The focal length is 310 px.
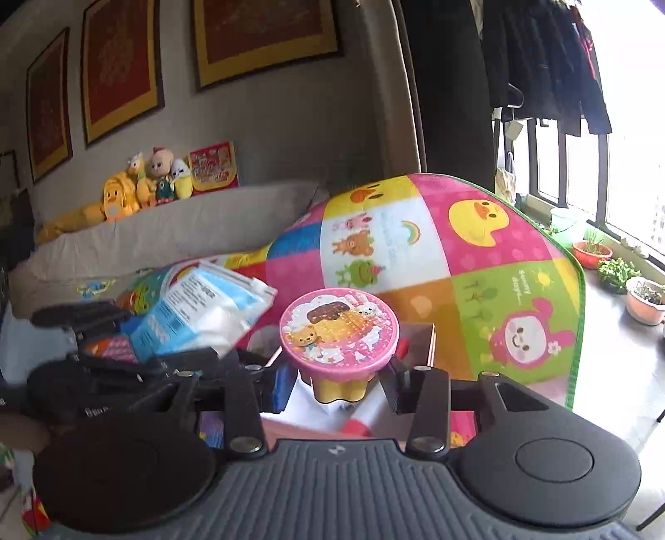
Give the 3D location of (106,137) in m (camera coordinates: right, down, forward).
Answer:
(-1.373, -0.848, 1.317)

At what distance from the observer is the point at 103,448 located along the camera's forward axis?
0.144 ft

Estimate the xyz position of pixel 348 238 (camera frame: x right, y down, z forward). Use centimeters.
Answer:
(2.0, -7.3, 54.0)

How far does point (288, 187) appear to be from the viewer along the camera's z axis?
1.127 metres

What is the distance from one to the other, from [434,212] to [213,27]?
141.2 centimetres

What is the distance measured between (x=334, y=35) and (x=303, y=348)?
4.545 feet

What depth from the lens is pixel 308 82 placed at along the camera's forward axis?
1.125m

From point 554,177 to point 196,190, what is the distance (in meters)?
3.285

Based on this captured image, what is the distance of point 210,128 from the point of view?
125.0 centimetres

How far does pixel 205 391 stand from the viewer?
0.275 ft

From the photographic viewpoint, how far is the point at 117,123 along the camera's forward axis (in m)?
1.259

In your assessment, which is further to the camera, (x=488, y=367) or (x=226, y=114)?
(x=226, y=114)

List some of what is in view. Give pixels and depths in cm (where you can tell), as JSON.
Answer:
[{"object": "pink box", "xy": [417, 337], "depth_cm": 41.8}, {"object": "blue packet", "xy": [199, 310]}, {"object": "colourful mat", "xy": [477, 266], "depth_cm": 45.9}, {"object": "red picture book", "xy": [213, 167], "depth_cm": 130.8}, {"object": "toy", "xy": [339, 332], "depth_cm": 11.8}]

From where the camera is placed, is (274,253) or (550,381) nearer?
(550,381)

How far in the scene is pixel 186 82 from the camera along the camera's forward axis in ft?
3.846

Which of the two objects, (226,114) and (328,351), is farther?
(226,114)

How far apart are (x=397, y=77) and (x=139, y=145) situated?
1395 mm

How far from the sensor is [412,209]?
1.817 ft
